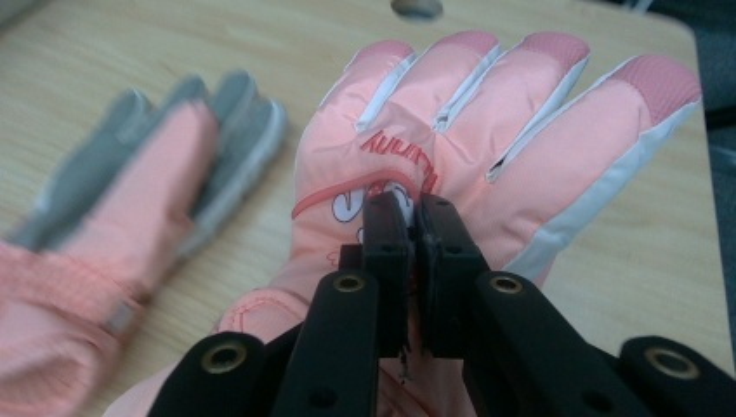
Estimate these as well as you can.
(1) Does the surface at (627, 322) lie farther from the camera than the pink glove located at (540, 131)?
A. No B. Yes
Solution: B.
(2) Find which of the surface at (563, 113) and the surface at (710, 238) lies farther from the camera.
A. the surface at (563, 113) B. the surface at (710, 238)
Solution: B.
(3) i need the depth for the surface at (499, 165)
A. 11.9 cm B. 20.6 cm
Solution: A.
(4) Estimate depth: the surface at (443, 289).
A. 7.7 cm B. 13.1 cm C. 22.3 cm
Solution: A.
